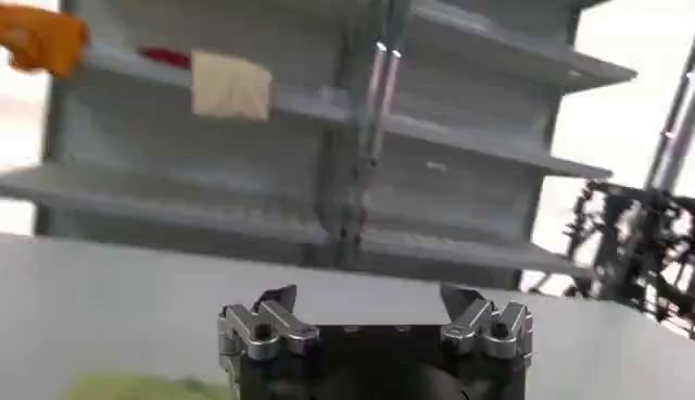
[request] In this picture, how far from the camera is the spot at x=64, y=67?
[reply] 0.83 meters.
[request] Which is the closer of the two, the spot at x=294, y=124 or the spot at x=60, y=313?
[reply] The spot at x=60, y=313.
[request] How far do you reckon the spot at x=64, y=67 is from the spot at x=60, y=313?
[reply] 0.76 meters.
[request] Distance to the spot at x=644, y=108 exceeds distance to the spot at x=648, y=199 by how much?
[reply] 0.52 meters.
